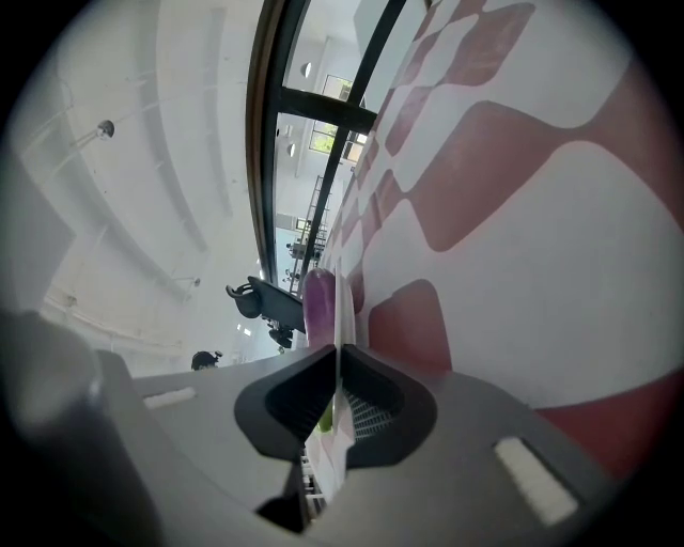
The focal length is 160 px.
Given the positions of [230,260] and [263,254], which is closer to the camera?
[263,254]

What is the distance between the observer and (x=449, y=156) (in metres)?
0.083

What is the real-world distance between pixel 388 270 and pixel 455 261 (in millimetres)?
69

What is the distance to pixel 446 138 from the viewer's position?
84mm

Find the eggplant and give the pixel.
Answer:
[316,306]

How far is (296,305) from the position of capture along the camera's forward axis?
0.793 m

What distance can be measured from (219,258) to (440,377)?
473.4 cm

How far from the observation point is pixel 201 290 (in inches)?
122.33

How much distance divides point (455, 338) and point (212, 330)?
489.9cm

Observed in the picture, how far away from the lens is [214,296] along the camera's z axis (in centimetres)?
339.5

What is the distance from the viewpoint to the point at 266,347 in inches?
171.34

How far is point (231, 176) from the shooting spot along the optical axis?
344.0 cm

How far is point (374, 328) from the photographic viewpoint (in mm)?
144

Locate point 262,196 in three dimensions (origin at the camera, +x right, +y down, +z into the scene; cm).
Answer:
(-27.1, -24.7, 48.5)

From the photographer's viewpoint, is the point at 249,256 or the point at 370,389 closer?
the point at 370,389

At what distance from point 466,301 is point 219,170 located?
4.880 meters

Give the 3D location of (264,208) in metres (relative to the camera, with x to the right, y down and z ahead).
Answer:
(-0.283, -0.219, 0.532)

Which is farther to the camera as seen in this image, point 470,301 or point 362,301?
point 362,301
